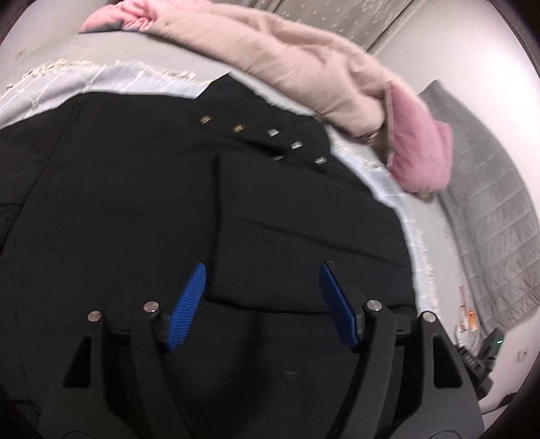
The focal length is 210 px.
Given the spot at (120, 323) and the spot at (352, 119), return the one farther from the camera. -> spot at (352, 119)
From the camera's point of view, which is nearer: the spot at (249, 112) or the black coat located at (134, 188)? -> black coat located at (134, 188)
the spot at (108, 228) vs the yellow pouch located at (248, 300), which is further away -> can't see any yellow pouch
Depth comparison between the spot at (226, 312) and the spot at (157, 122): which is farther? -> spot at (157, 122)
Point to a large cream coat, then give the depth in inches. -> not in the image
